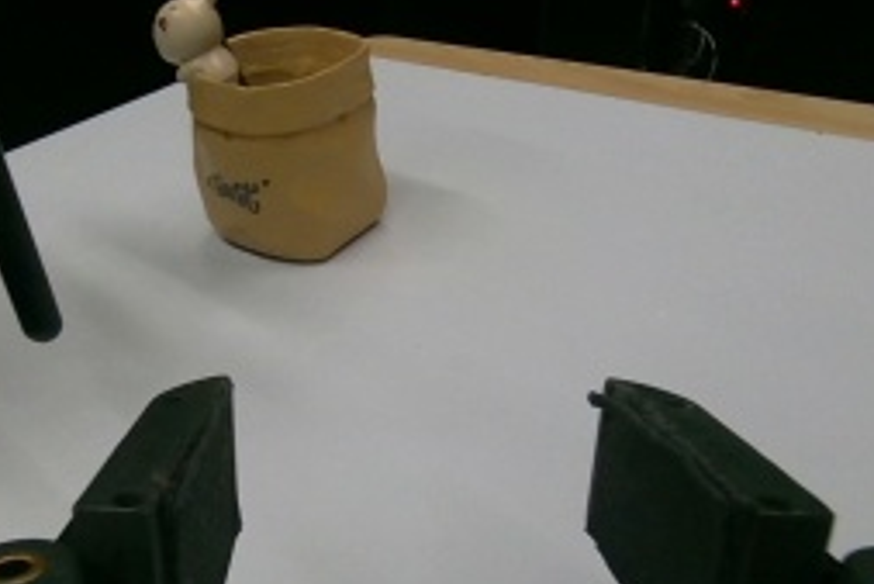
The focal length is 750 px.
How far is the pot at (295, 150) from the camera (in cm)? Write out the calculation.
Real size ~ 7.8 cm
Edge pixels: (193, 158), (375, 134)
Size in the image = sqrt((375 - 193)**2 + (158 - 134)**2) = 184 px
Depth = focal length * real size / size in the image = 750 * 7.8 / 184 = 31.8 cm
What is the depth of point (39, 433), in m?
0.260
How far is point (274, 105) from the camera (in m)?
0.281
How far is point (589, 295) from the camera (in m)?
0.280
